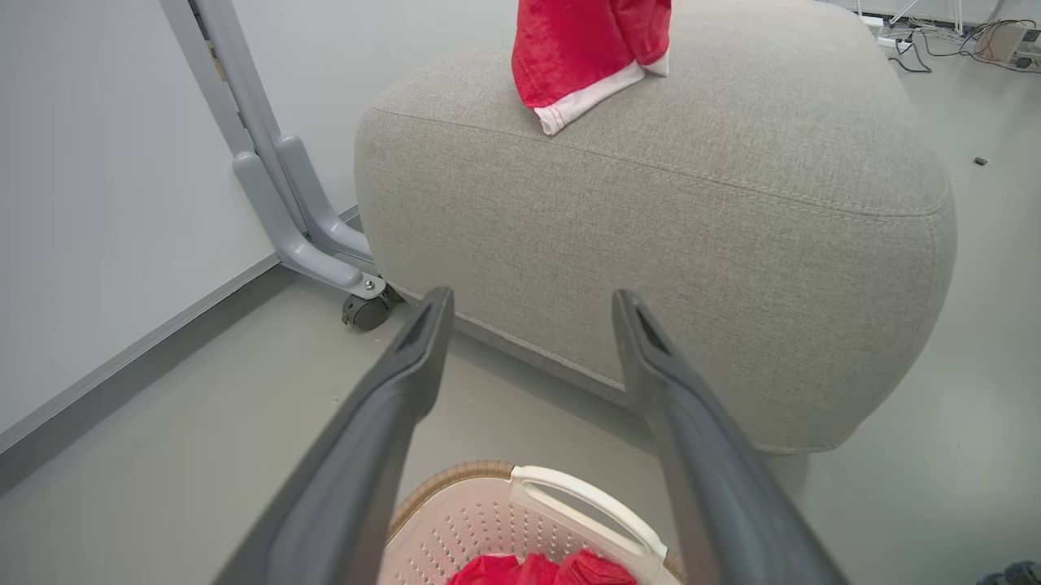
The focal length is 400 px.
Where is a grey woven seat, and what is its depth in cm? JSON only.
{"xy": [651, 227], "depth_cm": 29.8}
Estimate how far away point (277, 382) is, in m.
0.57
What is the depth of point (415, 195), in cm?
40.6
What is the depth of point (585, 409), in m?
0.53
